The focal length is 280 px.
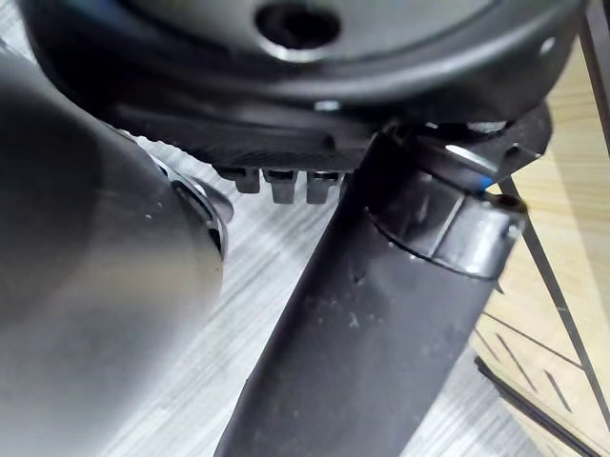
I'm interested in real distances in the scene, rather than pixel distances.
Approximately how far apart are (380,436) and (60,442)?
14.4cm

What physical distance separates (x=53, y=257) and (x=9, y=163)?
3.4cm

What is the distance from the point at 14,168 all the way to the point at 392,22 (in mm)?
124

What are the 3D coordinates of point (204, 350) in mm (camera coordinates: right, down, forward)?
(-279, 266, 700)

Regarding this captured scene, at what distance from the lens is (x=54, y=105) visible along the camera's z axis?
4.46 inches

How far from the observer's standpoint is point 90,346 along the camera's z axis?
0.119 metres

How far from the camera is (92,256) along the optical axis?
0.118m

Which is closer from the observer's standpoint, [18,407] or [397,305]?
[397,305]

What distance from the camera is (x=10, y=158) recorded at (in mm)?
92

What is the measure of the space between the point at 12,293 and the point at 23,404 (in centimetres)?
4.1

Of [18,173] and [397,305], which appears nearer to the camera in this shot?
[397,305]

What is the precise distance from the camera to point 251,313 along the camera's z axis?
709 millimetres

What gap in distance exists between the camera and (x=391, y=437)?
0.057 m

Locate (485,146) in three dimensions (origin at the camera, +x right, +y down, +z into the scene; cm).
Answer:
(3.0, -1.7, 5.1)

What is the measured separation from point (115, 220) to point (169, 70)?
11.3 centimetres

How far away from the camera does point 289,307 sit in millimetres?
62

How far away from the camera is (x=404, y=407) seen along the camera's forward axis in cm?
5.6

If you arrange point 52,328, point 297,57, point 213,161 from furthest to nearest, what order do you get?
point 52,328 > point 213,161 > point 297,57

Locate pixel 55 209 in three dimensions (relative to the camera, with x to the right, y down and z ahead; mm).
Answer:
(-97, -12, 105)

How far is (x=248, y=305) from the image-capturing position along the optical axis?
0.699m

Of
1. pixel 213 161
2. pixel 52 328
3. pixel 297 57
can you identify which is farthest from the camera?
pixel 52 328

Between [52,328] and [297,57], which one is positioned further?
[52,328]

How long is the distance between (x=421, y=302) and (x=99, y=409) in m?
0.162
